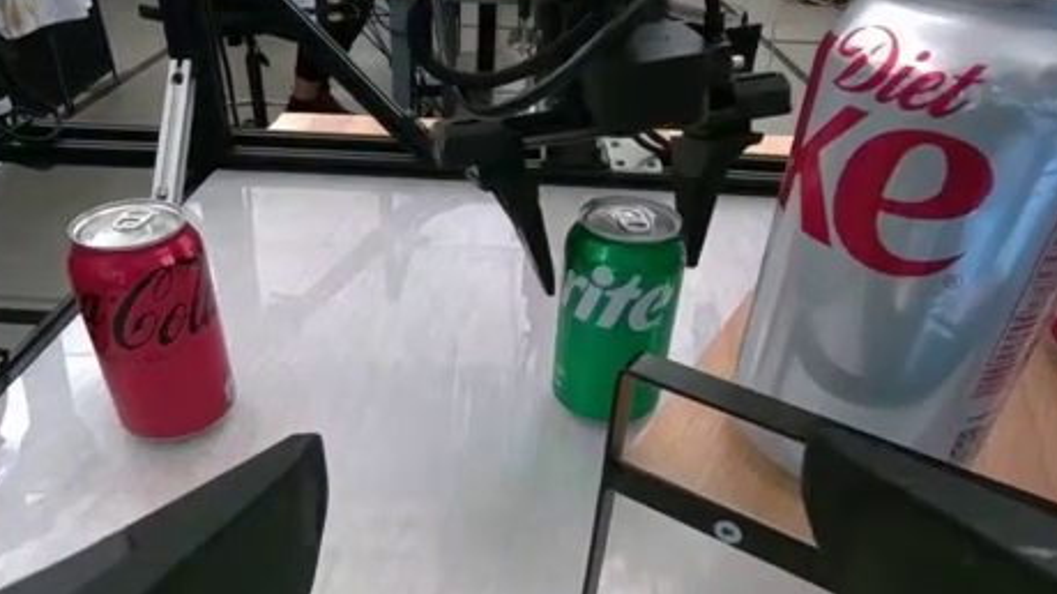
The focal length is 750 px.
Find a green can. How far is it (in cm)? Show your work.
Location: (625, 240)
Opposite edges: (559, 303), (676, 315)
Size in the image = √((676 - 559)² + (315 - 303)²) = 118 px
True size ≈ 6.4 cm
Distance from the camera = focal length × true size / size in the image = 750 × 6.4 / 118 = 40.7 cm
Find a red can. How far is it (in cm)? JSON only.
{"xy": [139, 256], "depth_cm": 36.4}
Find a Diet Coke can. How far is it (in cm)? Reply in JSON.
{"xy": [989, 86], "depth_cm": 13.3}
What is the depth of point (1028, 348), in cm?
16.8
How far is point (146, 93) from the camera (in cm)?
377.2
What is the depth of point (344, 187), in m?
0.759
